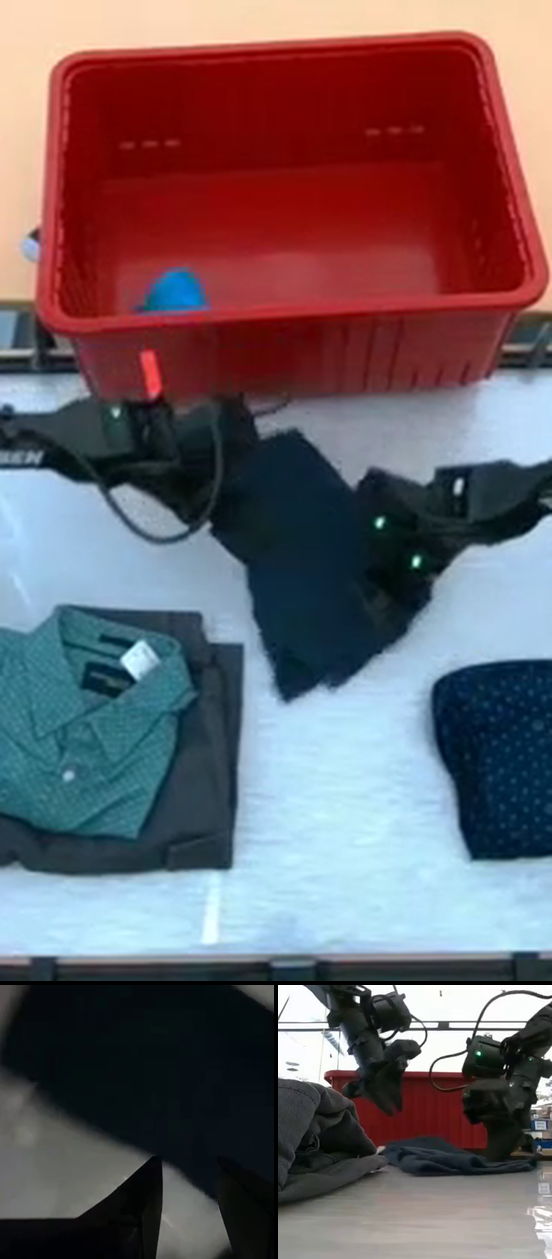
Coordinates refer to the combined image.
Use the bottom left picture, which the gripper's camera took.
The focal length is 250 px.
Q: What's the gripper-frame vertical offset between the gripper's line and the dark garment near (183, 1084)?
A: up by 1.4 cm
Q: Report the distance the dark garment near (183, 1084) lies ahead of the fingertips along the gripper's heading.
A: 12.0 cm
